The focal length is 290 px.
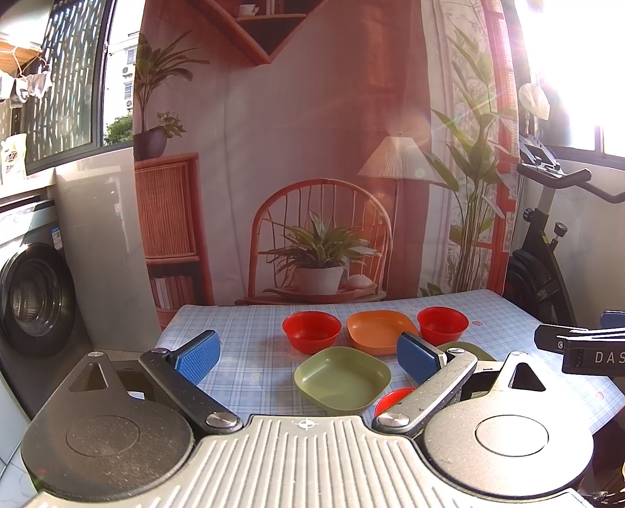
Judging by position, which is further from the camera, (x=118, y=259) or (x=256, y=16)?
(x=118, y=259)

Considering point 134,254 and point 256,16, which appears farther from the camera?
point 134,254

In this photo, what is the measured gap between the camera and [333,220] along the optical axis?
31.68 inches

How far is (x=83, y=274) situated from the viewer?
3.728ft

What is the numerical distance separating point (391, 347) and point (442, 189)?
1.765 ft

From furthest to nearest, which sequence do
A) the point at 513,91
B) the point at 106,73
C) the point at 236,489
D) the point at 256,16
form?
the point at 106,73 > the point at 513,91 > the point at 256,16 > the point at 236,489

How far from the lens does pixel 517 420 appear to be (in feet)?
0.160

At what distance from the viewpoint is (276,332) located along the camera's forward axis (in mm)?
642

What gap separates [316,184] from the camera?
0.766 meters

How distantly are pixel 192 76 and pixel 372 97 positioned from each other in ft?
1.632

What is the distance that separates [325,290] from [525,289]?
0.799 m

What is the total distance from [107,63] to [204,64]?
956 millimetres

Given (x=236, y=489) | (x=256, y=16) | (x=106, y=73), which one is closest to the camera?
(x=236, y=489)

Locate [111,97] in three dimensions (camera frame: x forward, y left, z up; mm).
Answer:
(1045, 981, 835)

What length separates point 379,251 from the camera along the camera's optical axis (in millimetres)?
855

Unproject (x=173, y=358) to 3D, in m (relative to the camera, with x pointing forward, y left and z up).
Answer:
(0.097, 0.050, -0.036)

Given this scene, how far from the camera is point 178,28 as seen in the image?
1.872 ft

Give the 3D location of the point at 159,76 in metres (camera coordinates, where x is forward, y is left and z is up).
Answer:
(0.617, 0.413, 0.524)

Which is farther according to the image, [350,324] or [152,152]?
[152,152]

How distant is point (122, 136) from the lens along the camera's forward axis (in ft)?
3.694

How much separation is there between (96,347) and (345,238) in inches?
58.54

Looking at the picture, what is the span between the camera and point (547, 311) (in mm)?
787

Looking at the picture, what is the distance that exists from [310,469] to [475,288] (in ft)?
3.501
